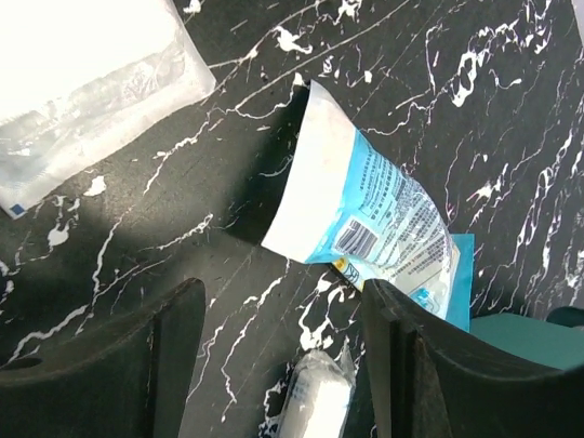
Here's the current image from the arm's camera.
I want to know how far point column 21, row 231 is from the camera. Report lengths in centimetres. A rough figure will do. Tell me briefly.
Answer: Measured from the camera, point column 21, row 231 is 15 cm away.
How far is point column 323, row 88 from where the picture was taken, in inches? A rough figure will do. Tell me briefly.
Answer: Point column 323, row 88 is at a depth of 8 in.
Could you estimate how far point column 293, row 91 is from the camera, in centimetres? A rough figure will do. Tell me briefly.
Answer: The distance between the lens and point column 293, row 91 is 21 cm.
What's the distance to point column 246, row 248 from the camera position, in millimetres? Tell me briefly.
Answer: Relative to the camera, point column 246, row 248 sits at a depth of 200 mm.
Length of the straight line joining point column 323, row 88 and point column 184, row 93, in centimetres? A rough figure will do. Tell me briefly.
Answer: The distance from point column 323, row 88 to point column 184, row 93 is 7 cm.
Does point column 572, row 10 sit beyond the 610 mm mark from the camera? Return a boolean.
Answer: false
